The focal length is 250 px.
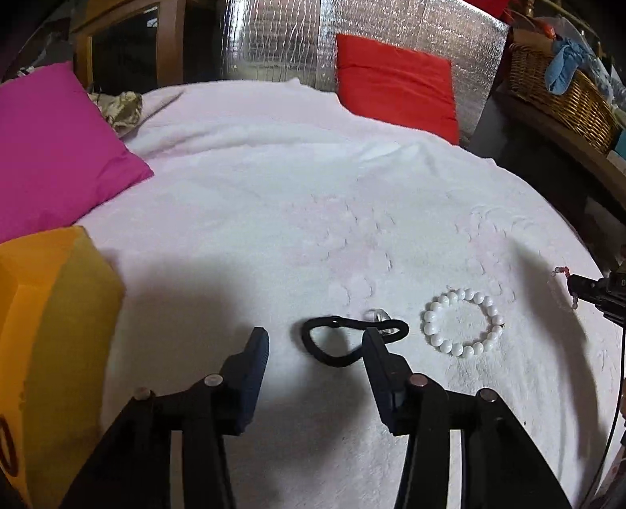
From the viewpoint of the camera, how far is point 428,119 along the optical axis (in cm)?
57.5

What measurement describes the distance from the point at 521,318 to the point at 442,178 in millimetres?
239

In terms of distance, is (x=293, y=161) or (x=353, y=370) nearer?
(x=353, y=370)

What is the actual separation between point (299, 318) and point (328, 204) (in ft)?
0.402

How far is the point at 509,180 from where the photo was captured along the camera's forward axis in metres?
0.444

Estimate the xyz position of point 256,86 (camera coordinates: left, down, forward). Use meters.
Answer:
(0.107, -0.325, 0.385)

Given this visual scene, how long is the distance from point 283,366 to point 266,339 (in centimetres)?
2.1

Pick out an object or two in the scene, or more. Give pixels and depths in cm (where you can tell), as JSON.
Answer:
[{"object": "small clear ring", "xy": [378, 316]}, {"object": "white bedspread", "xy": [274, 220], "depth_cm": 20.4}, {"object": "yellow box", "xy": [45, 316]}, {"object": "white bead bracelet", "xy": [462, 322]}, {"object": "black hair tie", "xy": [334, 359]}]

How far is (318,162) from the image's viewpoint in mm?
305

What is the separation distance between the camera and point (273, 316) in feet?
0.465

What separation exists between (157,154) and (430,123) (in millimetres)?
676

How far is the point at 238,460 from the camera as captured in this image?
82 mm

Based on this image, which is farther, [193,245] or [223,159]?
[223,159]

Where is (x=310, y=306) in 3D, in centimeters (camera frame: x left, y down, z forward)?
(0.2, 3.2, 15.0)

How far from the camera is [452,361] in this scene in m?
0.133

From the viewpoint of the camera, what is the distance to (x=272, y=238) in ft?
0.618

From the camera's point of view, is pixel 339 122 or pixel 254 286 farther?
pixel 339 122

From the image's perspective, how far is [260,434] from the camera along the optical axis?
0.093 meters
